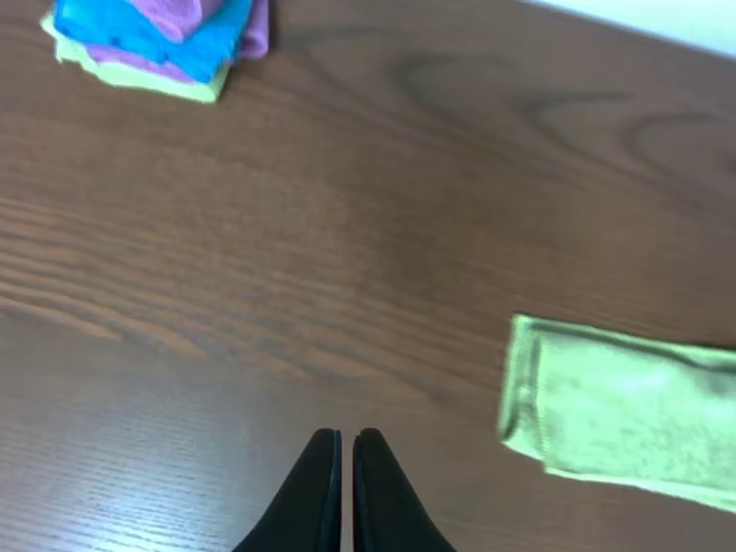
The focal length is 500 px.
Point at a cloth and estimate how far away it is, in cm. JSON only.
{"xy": [693, 422], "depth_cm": 37.8}
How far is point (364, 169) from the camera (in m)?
0.386
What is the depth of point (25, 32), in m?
0.373
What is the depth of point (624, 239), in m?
0.402
